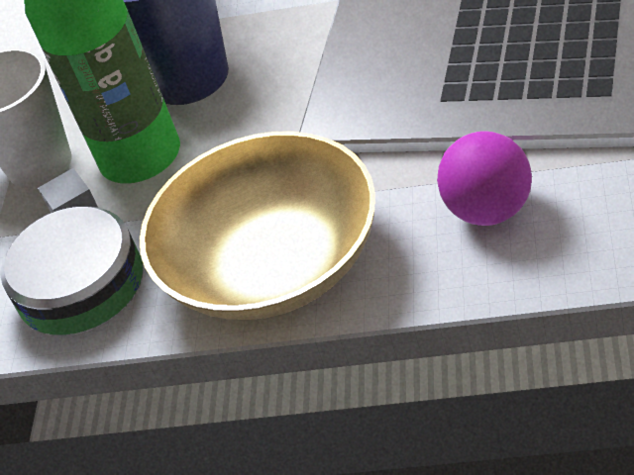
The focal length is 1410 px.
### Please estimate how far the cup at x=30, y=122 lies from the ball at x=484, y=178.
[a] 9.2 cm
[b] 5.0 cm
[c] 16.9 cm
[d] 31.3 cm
d

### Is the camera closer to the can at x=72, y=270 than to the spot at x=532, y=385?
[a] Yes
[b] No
a

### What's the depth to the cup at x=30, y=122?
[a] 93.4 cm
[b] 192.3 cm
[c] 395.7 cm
a

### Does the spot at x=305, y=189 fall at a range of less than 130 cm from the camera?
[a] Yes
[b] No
a

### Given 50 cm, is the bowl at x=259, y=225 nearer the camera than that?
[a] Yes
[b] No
b

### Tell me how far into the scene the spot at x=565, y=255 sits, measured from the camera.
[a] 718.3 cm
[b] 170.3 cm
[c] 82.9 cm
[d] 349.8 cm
c

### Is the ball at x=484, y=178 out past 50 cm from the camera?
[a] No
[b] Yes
b

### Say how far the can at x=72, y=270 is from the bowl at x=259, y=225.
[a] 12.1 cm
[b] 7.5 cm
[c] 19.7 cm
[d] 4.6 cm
a

